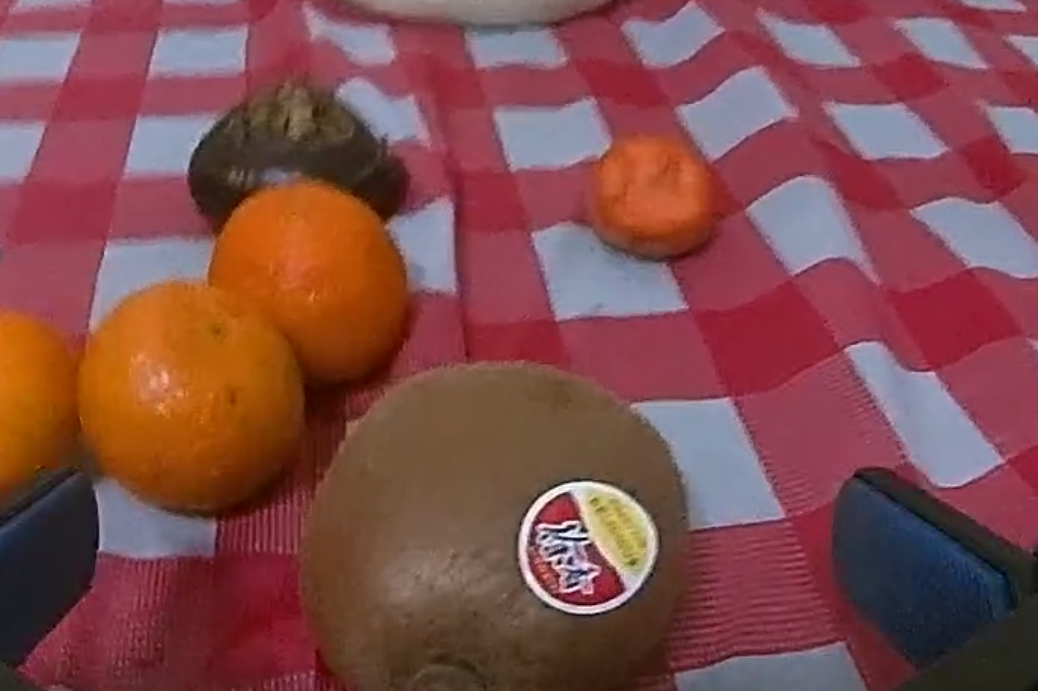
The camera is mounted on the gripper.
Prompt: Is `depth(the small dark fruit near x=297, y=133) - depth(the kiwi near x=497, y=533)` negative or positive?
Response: positive

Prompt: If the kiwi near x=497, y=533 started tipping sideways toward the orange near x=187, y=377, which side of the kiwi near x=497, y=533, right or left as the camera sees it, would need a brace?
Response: left

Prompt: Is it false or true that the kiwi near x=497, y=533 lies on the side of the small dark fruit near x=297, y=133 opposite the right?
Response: false

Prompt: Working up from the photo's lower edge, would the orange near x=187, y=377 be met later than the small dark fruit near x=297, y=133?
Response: no

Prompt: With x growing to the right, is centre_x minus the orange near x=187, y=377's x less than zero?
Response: no

